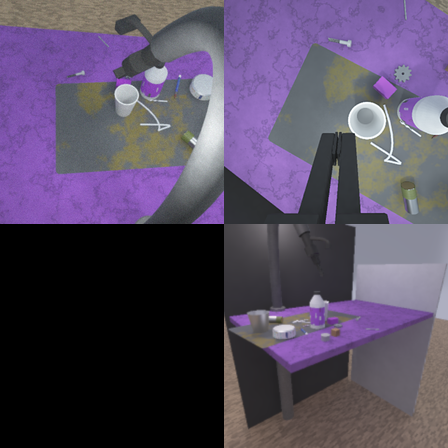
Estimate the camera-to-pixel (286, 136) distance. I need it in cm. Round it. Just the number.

37

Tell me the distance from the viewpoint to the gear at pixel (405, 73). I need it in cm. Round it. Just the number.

29

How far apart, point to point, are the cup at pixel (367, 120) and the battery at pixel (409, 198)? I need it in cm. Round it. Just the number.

21

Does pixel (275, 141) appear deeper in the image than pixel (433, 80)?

Yes.

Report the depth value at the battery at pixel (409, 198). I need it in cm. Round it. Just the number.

28

